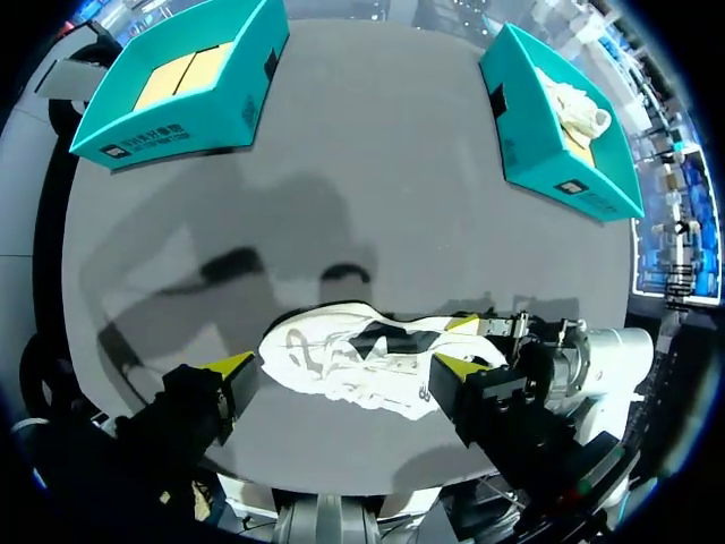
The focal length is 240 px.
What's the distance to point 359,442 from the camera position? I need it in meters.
That's 0.316 m.

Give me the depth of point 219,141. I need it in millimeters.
I'd say 270 mm.

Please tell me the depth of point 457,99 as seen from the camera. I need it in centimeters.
Somewhere near 30.7 cm.

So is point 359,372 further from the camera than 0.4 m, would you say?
Nope

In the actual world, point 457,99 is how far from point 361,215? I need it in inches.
Best guess: 11.0 in.

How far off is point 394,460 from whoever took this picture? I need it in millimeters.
Approximately 320 mm.

